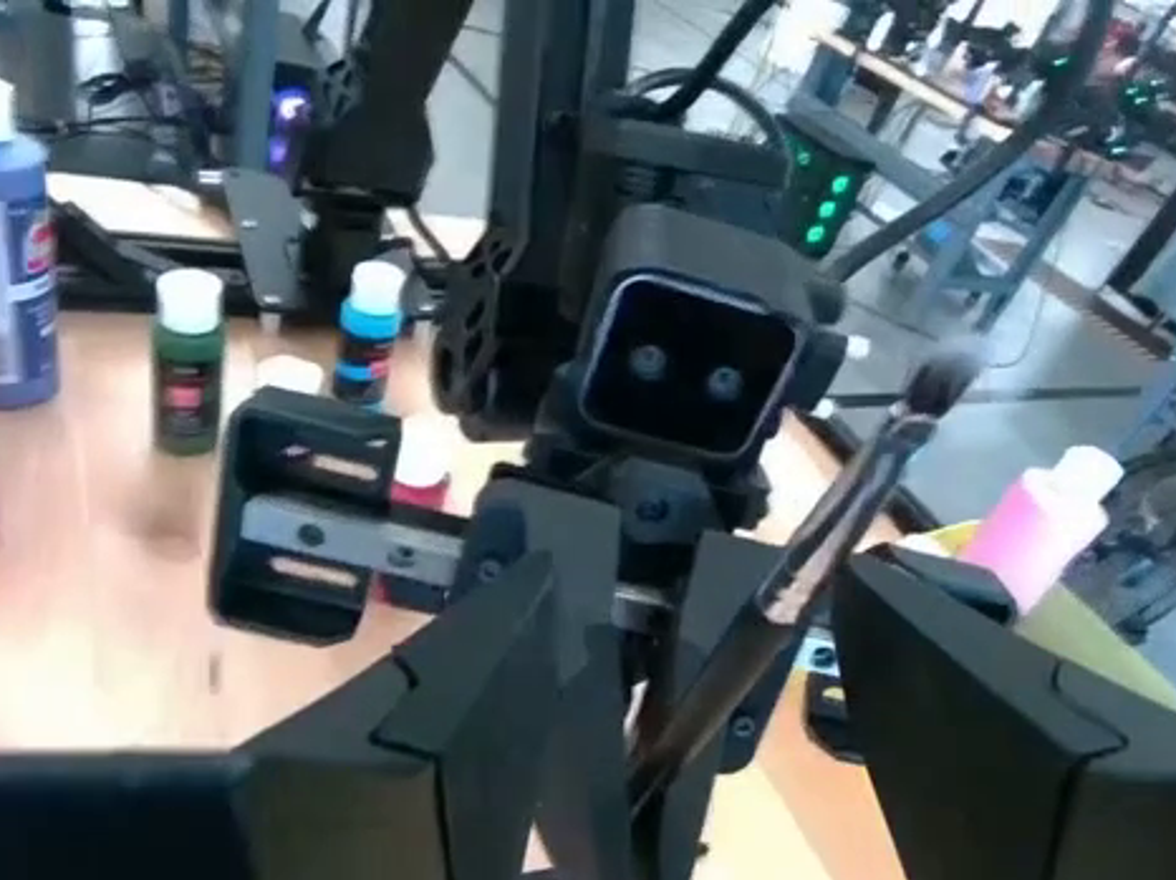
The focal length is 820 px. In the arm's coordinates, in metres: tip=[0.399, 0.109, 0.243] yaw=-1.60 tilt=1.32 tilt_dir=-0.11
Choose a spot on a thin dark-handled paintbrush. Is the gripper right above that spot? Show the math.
Thin dark-handled paintbrush: at (821, 545)
Spot straight below the gripper: (622, 754)
Gap right in the picture ≈ 0.004 m
Gap up in the picture ≈ -0.011 m, after correcting for the viewing angle (in raw pixels, the point is above the landing spot)
Picture right, in the arm's axes = (cos(yaw), sin(yaw)) = (cos(-1.60), sin(-1.60)) = (-0.029, -1.000)
Picture up, in the arm's axes = (-sin(yaw), cos(yaw)) = (1.000, -0.029)
Move = gap right × picture right + gap up × picture up = 0.004 × (-0.029, -1.000) + (-0.011) × (1.000, -0.029) = (-0.011, -0.004) m
Target = tip + move = (0.399, 0.109) + (-0.011, -0.004) = (0.388, 0.105) m
Length of the move = √((-0.011)² + (-0.004)²) = 0.012 m
Lined up (within 0.02 m)? 0.012 < 0.02, so yes
